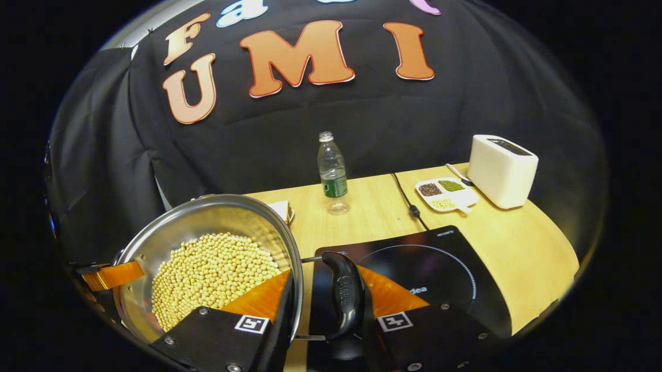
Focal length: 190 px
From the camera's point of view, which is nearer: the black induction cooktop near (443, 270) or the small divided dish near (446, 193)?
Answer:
black induction cooktop
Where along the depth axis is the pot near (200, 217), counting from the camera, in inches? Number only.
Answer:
8.4
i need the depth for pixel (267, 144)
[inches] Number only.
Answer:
25.9
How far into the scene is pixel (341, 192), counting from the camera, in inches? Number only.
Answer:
18.0
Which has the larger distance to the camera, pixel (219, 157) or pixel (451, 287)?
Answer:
pixel (219, 157)
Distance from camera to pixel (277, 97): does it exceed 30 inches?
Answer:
no
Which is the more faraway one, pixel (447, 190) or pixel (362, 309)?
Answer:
pixel (447, 190)
